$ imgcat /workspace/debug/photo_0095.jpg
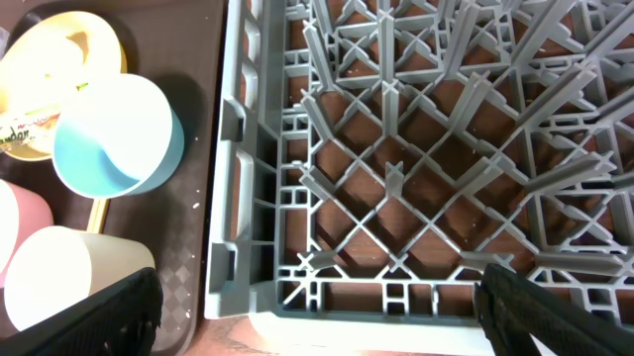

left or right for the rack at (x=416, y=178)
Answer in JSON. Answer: {"estimate": "right"}
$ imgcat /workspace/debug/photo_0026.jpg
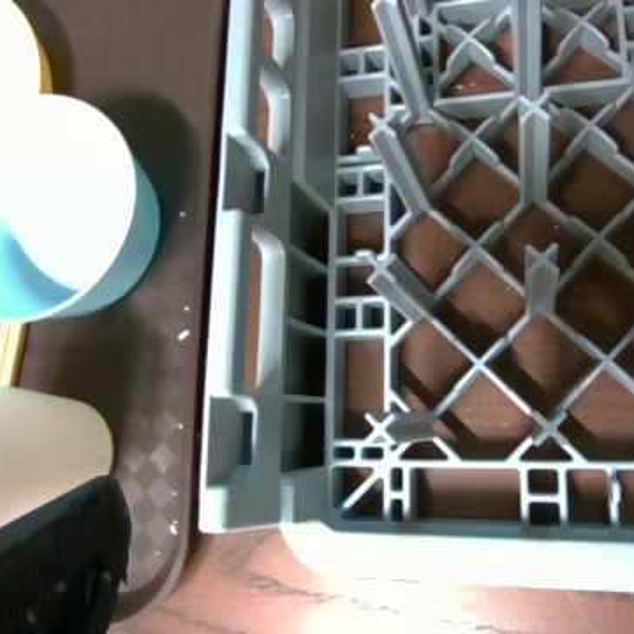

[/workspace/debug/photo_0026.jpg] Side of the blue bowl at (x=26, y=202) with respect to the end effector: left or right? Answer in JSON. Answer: {"estimate": "left"}
